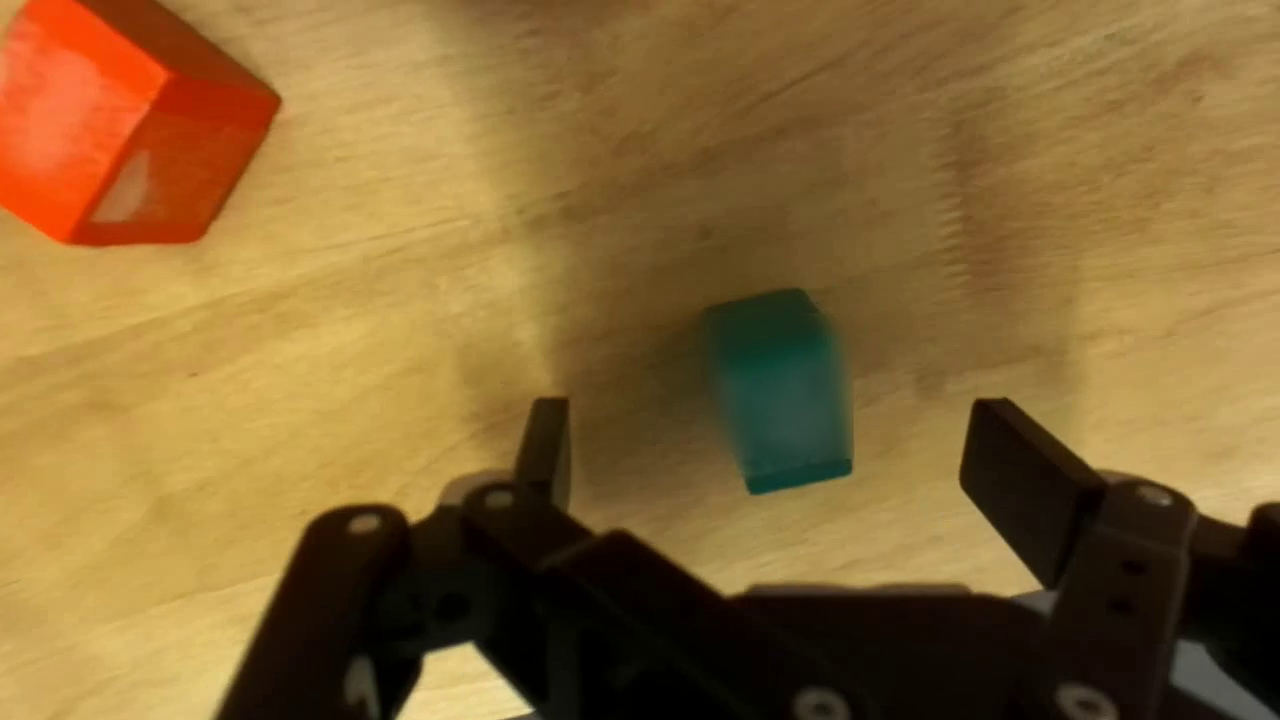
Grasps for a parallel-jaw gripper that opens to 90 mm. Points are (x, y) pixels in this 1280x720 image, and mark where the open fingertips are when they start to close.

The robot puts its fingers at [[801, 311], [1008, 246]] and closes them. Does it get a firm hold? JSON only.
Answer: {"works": false, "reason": "finger_hits_object"}

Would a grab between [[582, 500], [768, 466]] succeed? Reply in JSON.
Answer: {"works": false, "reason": "finger_hits_object"}

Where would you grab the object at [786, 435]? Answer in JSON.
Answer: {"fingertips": [[667, 392], [866, 350]]}

